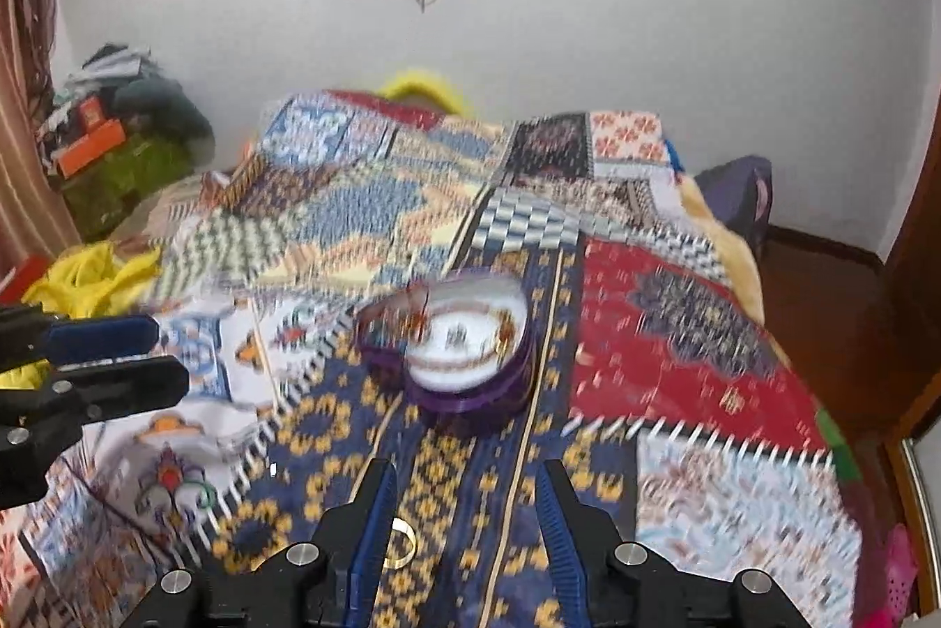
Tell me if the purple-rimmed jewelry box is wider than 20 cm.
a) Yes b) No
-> b
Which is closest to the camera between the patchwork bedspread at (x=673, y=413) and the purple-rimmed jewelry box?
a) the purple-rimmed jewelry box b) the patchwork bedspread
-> b
